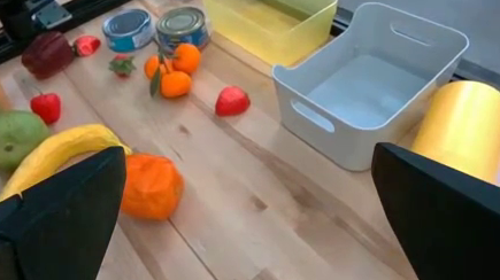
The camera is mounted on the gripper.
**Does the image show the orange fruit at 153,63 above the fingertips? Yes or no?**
yes

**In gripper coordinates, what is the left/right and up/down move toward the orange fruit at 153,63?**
11.1 cm to the left; 8.2 cm down

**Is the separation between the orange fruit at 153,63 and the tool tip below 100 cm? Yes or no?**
yes

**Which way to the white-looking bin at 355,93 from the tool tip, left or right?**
right

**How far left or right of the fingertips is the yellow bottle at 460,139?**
20.0 cm to the right

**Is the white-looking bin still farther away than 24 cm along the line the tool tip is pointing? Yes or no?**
yes

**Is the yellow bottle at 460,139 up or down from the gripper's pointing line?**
down

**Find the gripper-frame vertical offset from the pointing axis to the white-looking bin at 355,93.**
10.4 cm down

